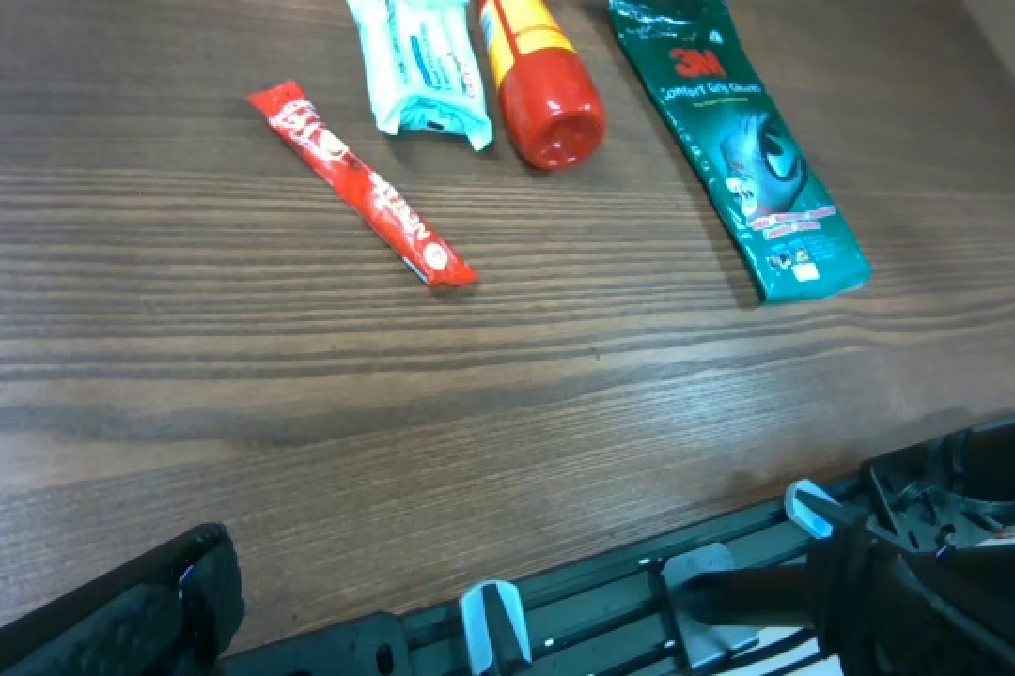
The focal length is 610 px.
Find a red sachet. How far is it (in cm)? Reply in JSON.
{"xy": [371, 196], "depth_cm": 33.0}
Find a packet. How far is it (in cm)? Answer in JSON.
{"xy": [421, 64], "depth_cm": 35.7}
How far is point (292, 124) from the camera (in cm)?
32.7
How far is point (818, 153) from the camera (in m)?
0.55
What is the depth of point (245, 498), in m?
0.26
